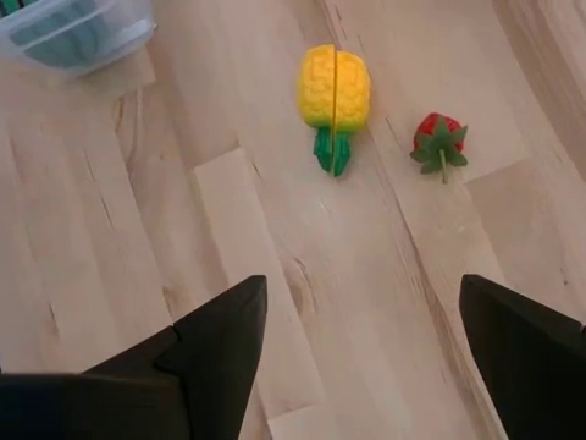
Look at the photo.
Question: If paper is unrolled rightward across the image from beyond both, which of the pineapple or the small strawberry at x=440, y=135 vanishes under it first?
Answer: the pineapple

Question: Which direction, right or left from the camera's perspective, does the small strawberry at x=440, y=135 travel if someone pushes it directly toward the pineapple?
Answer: left

